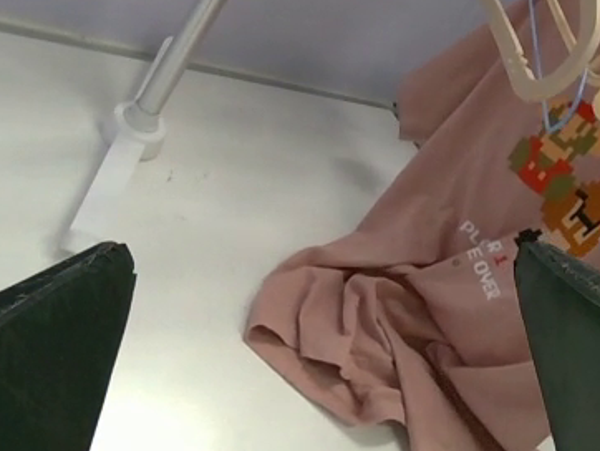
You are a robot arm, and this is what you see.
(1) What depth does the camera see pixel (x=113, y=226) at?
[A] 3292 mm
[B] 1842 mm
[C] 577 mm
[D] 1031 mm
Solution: C
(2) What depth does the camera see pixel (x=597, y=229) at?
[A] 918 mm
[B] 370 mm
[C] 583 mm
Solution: C
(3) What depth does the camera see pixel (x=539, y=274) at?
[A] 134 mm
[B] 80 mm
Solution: A
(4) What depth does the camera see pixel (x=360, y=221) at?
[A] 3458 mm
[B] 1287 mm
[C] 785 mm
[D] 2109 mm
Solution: C
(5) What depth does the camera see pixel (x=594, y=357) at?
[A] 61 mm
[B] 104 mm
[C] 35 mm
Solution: B
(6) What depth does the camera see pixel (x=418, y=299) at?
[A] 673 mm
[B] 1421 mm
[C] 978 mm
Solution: A
